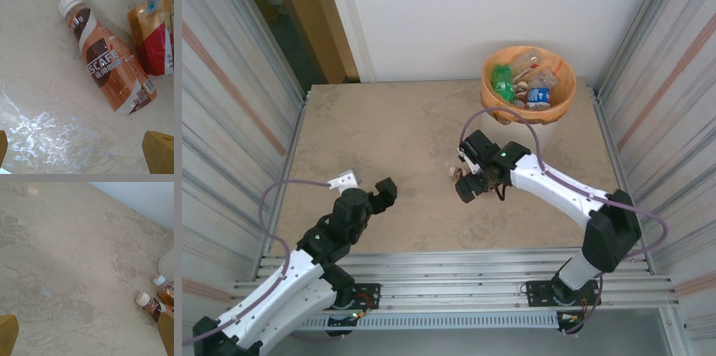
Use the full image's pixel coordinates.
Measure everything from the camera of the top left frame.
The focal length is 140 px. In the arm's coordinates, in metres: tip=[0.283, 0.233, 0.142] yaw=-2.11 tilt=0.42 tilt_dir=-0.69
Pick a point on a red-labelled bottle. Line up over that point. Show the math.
Red-labelled bottle: pixel (112, 68)
Spot straight below the gripper: (69, 104)
Gap right in the image: about 0.047 m
Gap up in the image: about 0.050 m
Image right, in the arm's axes = (cos(yaw), sin(yaw)) = (cos(-2.11), sin(-2.11)) = (-0.513, -0.858)
Image up, in the arm's axes = (-sin(yaw), cos(yaw)) = (0.858, -0.513)
Move = gap right * image right + gap up * image up = 0.047 * (-0.513, -0.858) + 0.050 * (0.858, -0.513) = (0.019, -0.066) m
Target = tip + move = (0.283, 0.233) + (0.019, -0.066) = (0.302, 0.167) m
Distance to move = sqrt(0.019^2 + (-0.066)^2) = 0.069 m
Already lined up (within 0.02 m)? 0.069 >= 0.02, so no
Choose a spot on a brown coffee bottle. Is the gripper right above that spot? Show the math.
Brown coffee bottle: pixel (111, 76)
Spot straight below the gripper: (69, 104)
Gap right in the image: about 0.045 m
Gap up in the image: about 0.041 m
Image right, in the arm's axes = (cos(yaw), sin(yaw)) = (cos(-2.11), sin(-2.11)) = (-0.513, -0.858)
Image up, in the arm's axes = (-sin(yaw), cos(yaw)) = (0.858, -0.513)
Move = gap right * image right + gap up * image up = 0.045 * (-0.513, -0.858) + 0.041 * (0.858, -0.513) = (0.012, -0.060) m
Target = tip + move = (0.283, 0.233) + (0.012, -0.060) = (0.295, 0.173) m
Distance to move = sqrt(0.012^2 + (-0.060)^2) = 0.061 m
Lined up (within 0.02 m)? 0.061 >= 0.02, so no
